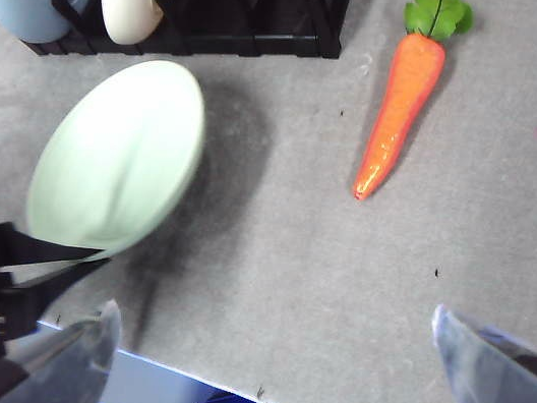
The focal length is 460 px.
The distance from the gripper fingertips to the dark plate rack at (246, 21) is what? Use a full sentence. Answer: The Euclidean distance from the gripper fingertips to the dark plate rack at (246, 21) is 14.9 in.
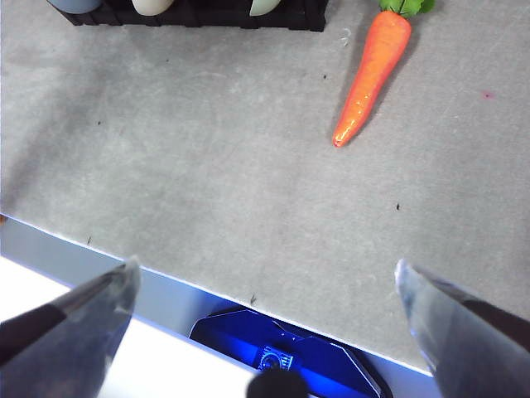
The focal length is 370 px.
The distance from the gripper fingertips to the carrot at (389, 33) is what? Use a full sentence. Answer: The Euclidean distance from the gripper fingertips to the carrot at (389, 33) is 12.2 in.
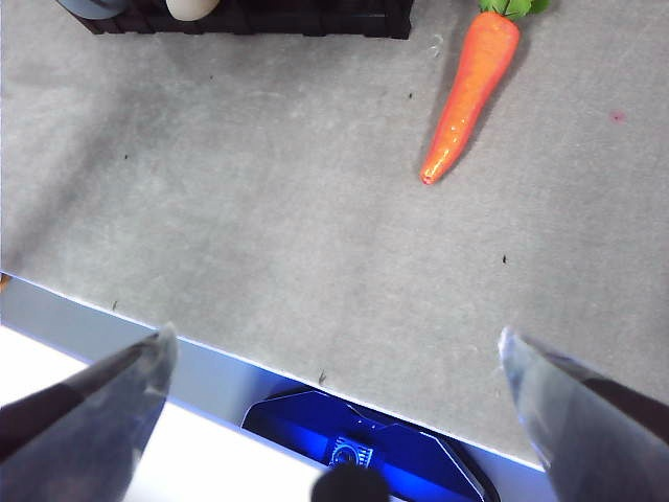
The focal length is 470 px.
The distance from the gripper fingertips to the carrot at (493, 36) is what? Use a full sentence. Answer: The Euclidean distance from the gripper fingertips to the carrot at (493, 36) is 12.3 in.
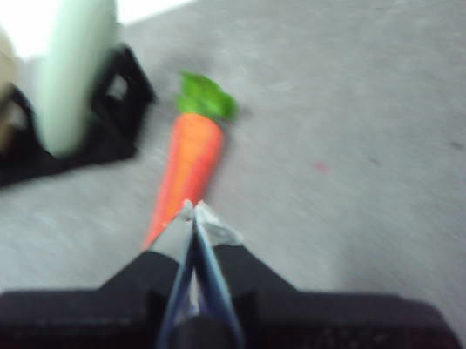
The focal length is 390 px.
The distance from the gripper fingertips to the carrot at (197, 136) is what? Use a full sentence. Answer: The Euclidean distance from the gripper fingertips to the carrot at (197, 136) is 7.9 in.
